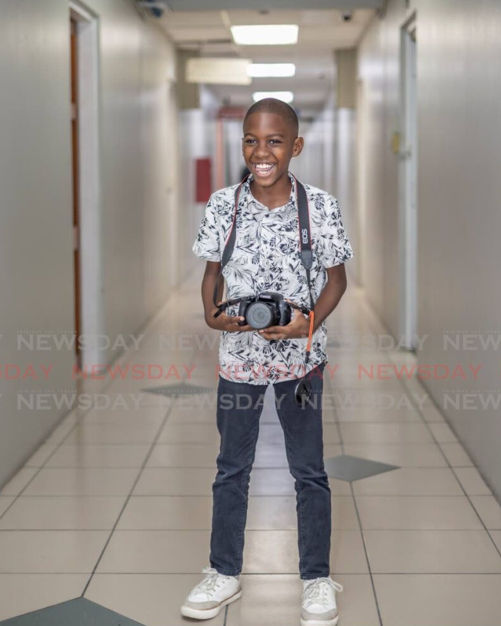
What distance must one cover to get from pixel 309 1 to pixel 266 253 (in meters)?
5.64

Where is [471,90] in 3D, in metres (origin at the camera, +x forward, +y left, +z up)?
(3.68, -0.90, 0.91)

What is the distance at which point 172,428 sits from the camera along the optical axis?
424 cm

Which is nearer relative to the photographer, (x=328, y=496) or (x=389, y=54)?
(x=328, y=496)

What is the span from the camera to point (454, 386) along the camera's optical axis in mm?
4063

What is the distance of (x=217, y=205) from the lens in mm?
2192

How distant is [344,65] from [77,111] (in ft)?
19.2

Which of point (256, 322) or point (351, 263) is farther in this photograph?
point (351, 263)

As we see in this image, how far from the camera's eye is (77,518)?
3071 millimetres

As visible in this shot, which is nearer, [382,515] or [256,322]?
[256,322]

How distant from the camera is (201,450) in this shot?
12.6ft

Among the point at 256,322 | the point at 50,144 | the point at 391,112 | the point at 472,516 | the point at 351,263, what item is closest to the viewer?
the point at 256,322

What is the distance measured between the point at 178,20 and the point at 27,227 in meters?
5.33

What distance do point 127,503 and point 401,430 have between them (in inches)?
57.9

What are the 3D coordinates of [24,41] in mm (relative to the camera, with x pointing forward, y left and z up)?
(3790, 949, 1141)

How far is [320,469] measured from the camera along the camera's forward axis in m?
2.25

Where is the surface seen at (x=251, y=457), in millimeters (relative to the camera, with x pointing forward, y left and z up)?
(2257, -2, -363)

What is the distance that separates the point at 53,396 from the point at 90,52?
7.58 ft

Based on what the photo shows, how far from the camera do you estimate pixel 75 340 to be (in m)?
5.68

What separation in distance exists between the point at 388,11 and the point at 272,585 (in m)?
5.48

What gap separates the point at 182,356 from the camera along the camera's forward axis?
6077 millimetres

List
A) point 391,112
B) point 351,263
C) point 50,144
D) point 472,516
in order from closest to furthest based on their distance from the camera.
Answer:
1. point 472,516
2. point 50,144
3. point 391,112
4. point 351,263

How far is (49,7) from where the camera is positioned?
4238mm
